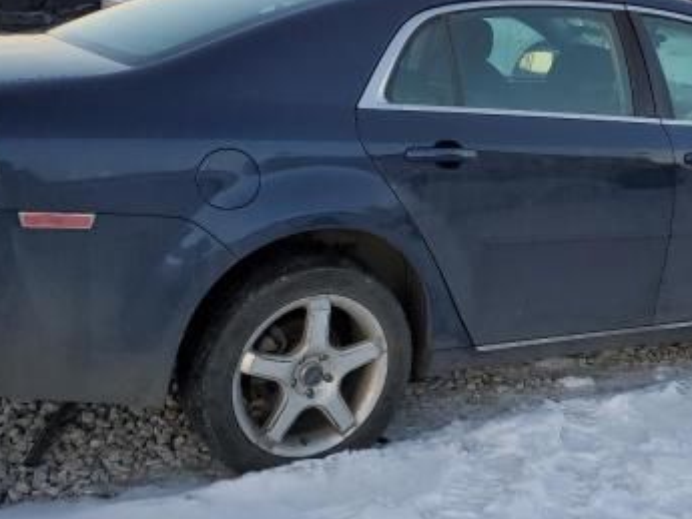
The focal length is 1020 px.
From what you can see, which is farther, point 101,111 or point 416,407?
point 416,407

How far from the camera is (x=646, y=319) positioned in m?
3.82

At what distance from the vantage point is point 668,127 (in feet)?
12.1

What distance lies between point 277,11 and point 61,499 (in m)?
1.66

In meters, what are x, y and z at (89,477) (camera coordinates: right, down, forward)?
(-0.80, 0.68, 3.32)

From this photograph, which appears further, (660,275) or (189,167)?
(660,275)

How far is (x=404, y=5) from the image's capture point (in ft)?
11.0

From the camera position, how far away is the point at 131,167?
9.41ft

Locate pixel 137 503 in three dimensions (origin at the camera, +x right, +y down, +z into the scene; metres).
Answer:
(-0.61, 0.72, 3.10)

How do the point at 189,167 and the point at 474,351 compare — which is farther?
the point at 474,351

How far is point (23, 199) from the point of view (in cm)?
280

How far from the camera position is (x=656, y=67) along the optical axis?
375 cm

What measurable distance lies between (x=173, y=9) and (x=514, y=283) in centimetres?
155

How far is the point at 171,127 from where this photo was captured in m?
2.93

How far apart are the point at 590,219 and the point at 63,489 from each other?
76.3 inches

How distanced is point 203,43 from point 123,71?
0.88ft

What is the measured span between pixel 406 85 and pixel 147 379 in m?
1.21

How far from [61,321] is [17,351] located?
14 cm

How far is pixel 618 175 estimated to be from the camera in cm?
356

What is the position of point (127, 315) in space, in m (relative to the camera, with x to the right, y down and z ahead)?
(-0.61, 0.16, 2.96)

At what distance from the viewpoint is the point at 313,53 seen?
3182 millimetres
